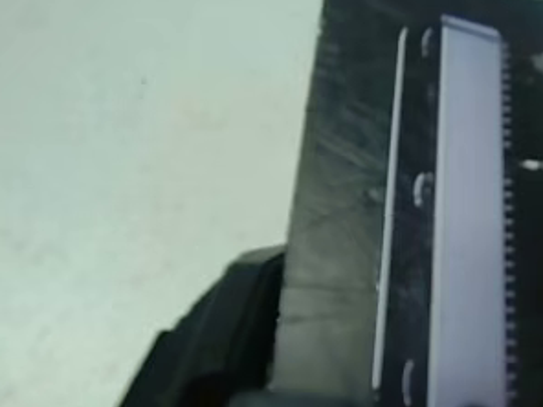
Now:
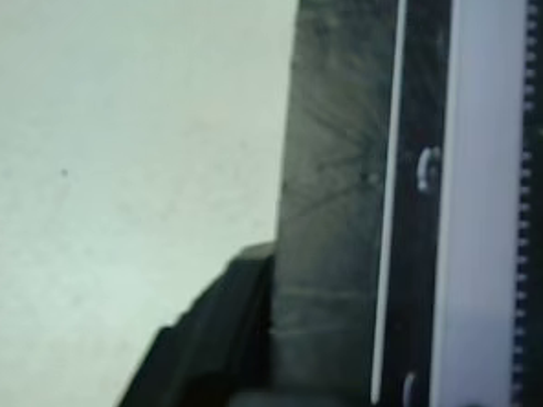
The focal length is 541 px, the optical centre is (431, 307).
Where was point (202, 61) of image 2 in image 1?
[274, 30]
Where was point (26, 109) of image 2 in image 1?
[148, 36]
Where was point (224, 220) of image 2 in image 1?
[280, 126]
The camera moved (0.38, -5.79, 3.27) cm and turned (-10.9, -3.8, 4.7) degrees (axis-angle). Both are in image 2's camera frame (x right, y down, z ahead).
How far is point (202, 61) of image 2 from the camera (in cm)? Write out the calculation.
Match in image 1: (274, 30)
Lens distortion: small
Without the rotation = (274, 30) rotated by (10.9, 3.8, -4.7) degrees = (266, -94)
Shift in y = -94 - 61 = -155 px
Pixels from centre = -94 - 307 = -401 px
Depth = (focal length * move down - pixels from centre * move ahead) / shift = (541 * (-5.79) - (-401) * 3.27) / (-155) = (-3132.39 - (-1311.27)) / (-155) = -1821.12 / (-155) = 11.7 cm
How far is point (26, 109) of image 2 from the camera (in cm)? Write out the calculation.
Match in image 1: (148, 36)
Lens distortion: small
Without the rotation = (148, 36) rotated by (10.9, 3.8, -4.7) degrees = (135, -69)
Shift in y = -69 - 109 = -178 px
Pixels from centre = -69 - 307 = -376 px
Depth = (focal length * move down - pixels from centre * move ahead) / shift = (541 * (-5.79) - (-376) * 3.27) / (-178) = (-3132.39 - (-1229.52)) / (-178) = -1902.87 / (-178) = 10.7 cm
